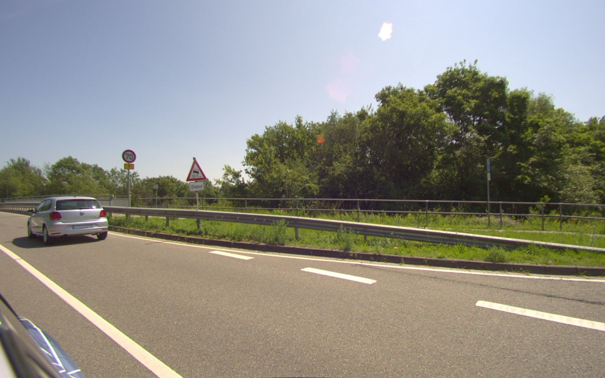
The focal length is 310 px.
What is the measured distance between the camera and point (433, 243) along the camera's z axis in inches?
296

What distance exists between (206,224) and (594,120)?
43110 mm

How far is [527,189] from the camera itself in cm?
2574

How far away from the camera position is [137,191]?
73410 millimetres

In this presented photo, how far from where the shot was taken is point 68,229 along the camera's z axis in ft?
27.8

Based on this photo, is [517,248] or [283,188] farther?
[283,188]

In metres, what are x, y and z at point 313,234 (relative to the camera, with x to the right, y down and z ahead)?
(0.47, 1.34, 9.38)

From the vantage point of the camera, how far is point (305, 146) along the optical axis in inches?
1284

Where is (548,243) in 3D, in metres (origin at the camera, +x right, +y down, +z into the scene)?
(5.30, 1.16, 6.65)

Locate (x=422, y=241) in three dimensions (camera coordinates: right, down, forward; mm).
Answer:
(3058, 1287, 7718)

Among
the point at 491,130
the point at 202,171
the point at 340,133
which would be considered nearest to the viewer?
the point at 202,171

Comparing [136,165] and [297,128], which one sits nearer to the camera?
[136,165]

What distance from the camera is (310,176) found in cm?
2875

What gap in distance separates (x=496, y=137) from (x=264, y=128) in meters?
23.2

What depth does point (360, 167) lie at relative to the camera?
22211mm

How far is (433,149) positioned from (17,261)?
1043 inches

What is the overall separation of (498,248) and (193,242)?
27.3 feet

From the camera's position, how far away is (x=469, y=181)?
71.0ft

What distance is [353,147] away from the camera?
29.6m

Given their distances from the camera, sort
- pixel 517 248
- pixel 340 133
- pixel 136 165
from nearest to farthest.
pixel 517 248
pixel 136 165
pixel 340 133

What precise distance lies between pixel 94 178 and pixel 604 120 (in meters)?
76.5

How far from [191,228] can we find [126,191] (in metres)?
67.6

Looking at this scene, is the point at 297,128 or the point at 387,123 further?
the point at 297,128
